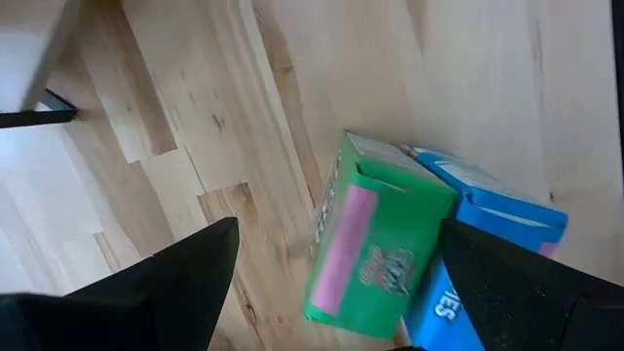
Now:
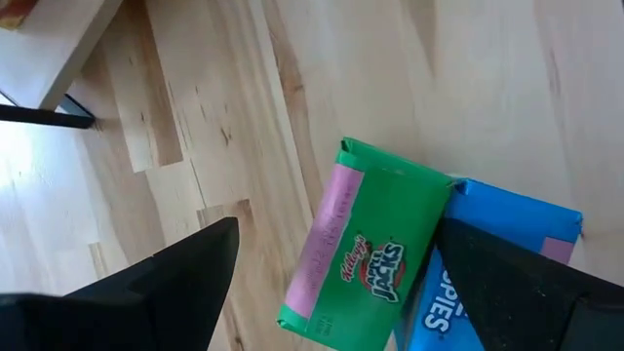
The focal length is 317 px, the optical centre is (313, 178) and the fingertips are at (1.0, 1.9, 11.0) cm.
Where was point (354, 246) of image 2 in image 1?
[372, 256]
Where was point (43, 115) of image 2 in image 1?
[24, 117]
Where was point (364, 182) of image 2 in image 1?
[379, 202]
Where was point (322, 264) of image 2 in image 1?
[343, 271]
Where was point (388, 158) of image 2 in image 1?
[399, 175]
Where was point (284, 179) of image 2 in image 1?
[280, 162]
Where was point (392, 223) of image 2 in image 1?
[403, 234]
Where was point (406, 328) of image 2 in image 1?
[413, 312]
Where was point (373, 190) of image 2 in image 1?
[387, 208]
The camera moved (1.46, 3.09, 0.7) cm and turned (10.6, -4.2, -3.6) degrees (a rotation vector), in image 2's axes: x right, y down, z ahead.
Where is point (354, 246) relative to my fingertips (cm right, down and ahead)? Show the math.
Match in image 1: (372, 256)
Lens distortion: small
With the camera's turn undone = (372, 256) rotated by (-10.6, 4.2, 3.6) degrees = (394, 329)
Disparity in y = 329 - 246 = 83 px
Pixels from centre = 329 - 178 = 151 px
Depth = (focal length * move down - pixels from centre * move ahead) / disparity = (317 * 3.09 - 151 * 0.7) / 83 = (979.53 - 105.7) / 83 = 873.83 / 83 = 10.5 cm
Right of the camera = (x - centre x) * depth / focal length = (354 - 313) * 10.5 / 317 = 1.4 cm
Down from the camera = (y - centre y) * depth / focal length = (246 - 178) * 10.5 / 317 = 2.3 cm
From the fingertips = (right, down, depth) - fingertips = (1.4, 2.3, 10.5) - (1.0, 1.9, 11.0) = (0.4, 0.4, -0.5) cm
Is that point where the fingertips would close? yes
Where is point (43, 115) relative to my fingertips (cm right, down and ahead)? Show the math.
Match in image 1: (24, 117)
Lens distortion: small
With the camera's turn undone = (24, 117) rotated by (-10.6, 4.2, 3.6) degrees = (72, 162)
Disparity in y = 162 - 115 = 47 px
Pixels from centre = 162 - 178 = -16 px
Depth = (focal length * move down - pixels from centre * move ahead) / disparity = (317 * 3.09 - (-16) * 0.7) / 47 = (979.53 - (-11.2)) / 47 = 990.73 / 47 = 21.1 cm
Right of the camera ~ -18.3 cm
Down from the camera ~ -4.2 cm
From the fingertips = (right, down, depth) - fingertips = (-18.3, -4.2, 21.1) - (1.0, 1.9, 11.0) = (-19.3, -6.1, 10.1) cm
Is that point where the fingertips would close? no
